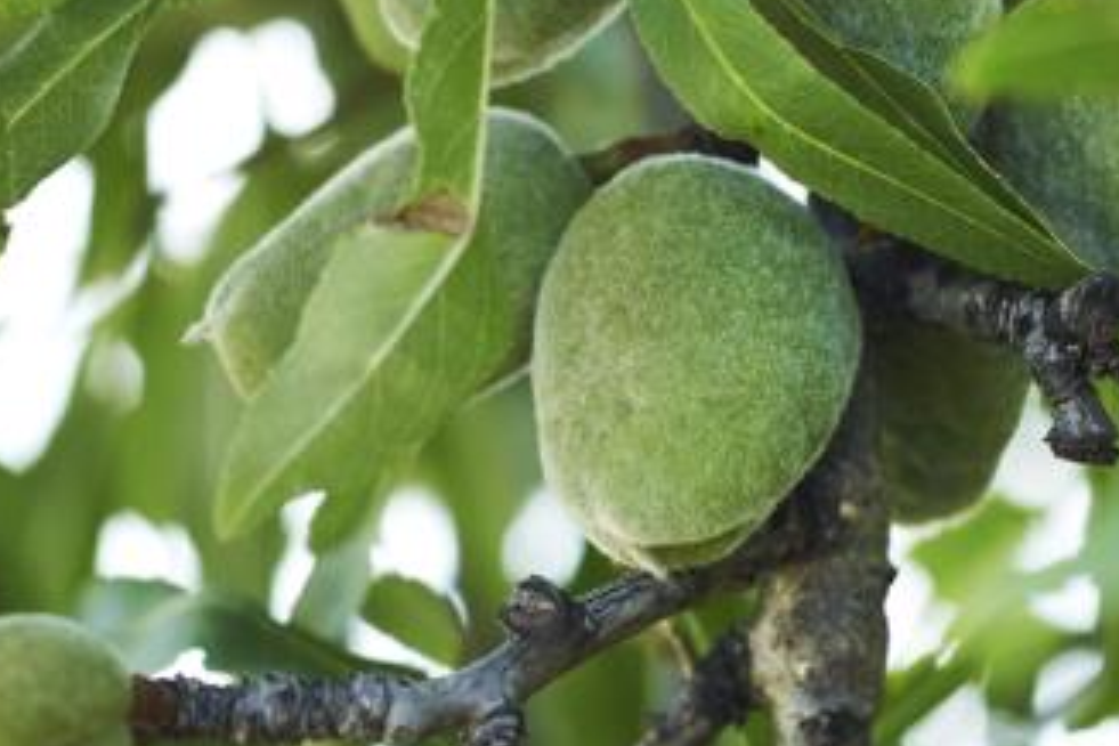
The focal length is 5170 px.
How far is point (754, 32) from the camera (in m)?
0.432
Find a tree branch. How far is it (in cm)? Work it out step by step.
Position in the image: (473, 682)
Endpoints: (138, 737), (809, 538)
Apparent span = sqrt((809 - 138)**2 + (737 - 538)**2) = 700 px
Real span ~ 6.0 cm
Distance = focal length * real span / apparent span = 5170 * 6.0 / 700 = 44.3 cm
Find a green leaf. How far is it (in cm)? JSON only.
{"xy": [395, 268], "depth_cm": 43.2}
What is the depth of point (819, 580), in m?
0.464
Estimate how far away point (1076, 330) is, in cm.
43.2
